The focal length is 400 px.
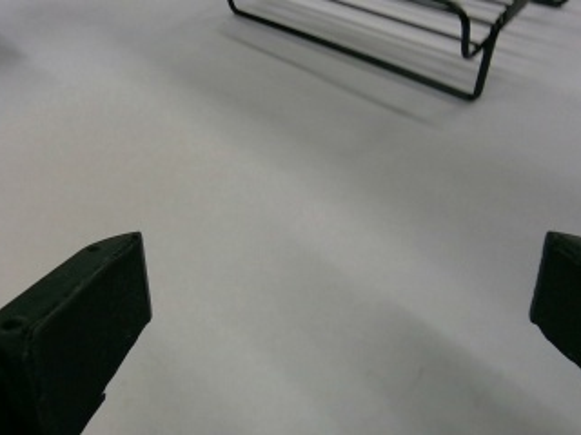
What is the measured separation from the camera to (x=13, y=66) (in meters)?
0.308

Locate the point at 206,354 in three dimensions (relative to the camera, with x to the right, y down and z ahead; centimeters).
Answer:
(-3.2, 5.2, 15.0)

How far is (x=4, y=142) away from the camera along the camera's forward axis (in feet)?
0.824

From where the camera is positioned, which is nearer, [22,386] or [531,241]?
[22,386]

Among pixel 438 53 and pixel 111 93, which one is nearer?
pixel 438 53

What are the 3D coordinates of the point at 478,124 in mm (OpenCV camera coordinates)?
(95, -47, 195)

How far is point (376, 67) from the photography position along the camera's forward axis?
0.235 m

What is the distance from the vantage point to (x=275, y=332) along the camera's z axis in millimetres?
150

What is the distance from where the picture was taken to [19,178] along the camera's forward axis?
22.8 cm

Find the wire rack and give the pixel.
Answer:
[480, 77]

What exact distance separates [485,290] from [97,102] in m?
0.253

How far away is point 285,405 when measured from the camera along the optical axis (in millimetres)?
135

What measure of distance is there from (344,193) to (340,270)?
0.134 ft

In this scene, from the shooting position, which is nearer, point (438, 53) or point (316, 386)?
point (316, 386)

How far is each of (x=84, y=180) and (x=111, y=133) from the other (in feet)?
0.123

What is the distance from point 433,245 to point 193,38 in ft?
0.758

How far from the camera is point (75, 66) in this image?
0.963 feet

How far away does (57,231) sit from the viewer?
19.9 cm
